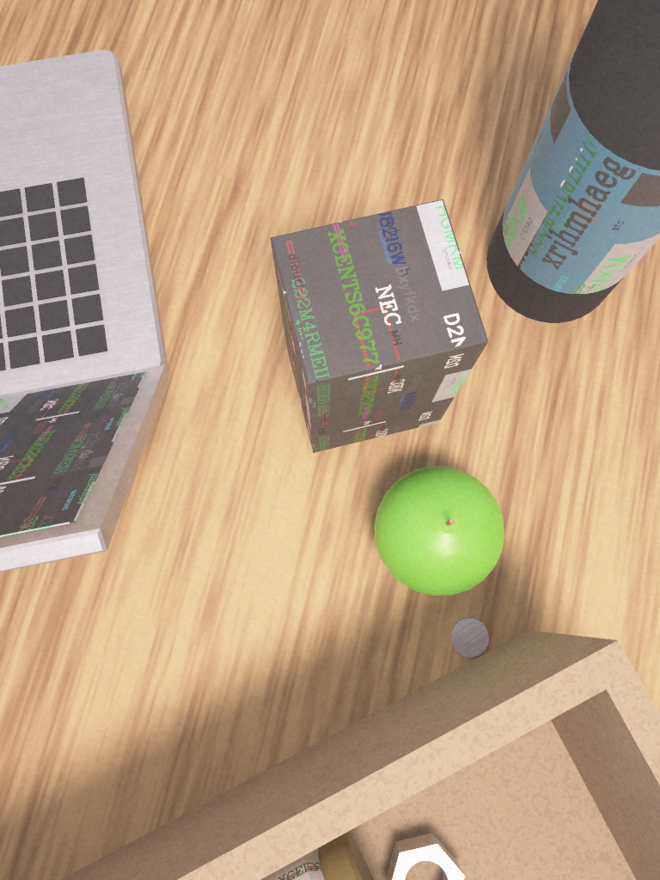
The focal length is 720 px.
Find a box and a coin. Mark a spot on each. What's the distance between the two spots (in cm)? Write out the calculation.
Box: pixel (376, 322), depth ≈ 28.3 cm
Coin: pixel (469, 638), depth ≈ 37.8 cm
Gap across the image ≈ 16.0 cm
Depth gap = 37.8 - 28.3 = 9.5 cm
Distance = √(gap across the image² + depth gap²) = √(16.0² + 9.5²) = 18.6 cm
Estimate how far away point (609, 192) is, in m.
0.29
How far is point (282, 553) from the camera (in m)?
0.39
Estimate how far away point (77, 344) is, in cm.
40.3
